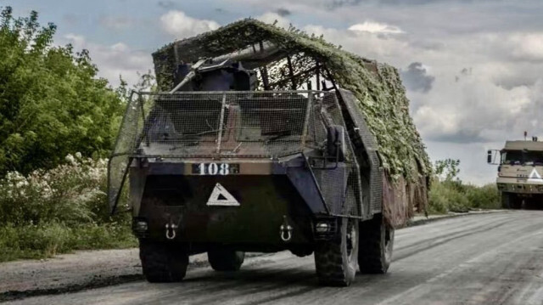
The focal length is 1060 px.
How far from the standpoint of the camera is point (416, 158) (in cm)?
1784

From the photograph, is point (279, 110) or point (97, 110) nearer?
point (279, 110)

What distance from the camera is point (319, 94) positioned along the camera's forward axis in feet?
43.4

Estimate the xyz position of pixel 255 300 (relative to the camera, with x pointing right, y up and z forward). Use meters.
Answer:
(-0.17, -1.64, 11.76)

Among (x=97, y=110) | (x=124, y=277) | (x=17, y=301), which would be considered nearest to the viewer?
(x=17, y=301)

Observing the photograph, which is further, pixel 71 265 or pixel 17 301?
pixel 71 265

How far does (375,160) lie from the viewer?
14.4m

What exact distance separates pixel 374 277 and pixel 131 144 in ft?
14.1

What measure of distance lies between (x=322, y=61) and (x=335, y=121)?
1.70m

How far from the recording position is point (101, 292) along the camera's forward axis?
40.7ft

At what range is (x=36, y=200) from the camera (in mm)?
20562

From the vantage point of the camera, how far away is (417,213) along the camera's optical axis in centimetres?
1823

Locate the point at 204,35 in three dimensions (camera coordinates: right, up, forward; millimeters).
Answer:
(-995, 1728, 15609)

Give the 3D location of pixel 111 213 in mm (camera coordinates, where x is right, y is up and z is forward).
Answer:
(-2008, -767, 13281)

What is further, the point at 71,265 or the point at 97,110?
the point at 97,110

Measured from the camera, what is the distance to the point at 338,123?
43.9ft

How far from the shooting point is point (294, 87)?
15.7 metres

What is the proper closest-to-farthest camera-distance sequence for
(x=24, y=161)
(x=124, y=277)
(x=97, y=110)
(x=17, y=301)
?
(x=17, y=301) → (x=124, y=277) → (x=24, y=161) → (x=97, y=110)

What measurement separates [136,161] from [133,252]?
6839 millimetres

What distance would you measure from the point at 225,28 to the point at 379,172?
3169 mm

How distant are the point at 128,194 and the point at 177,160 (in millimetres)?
860

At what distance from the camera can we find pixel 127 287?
513 inches

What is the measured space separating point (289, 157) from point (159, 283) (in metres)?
2.62
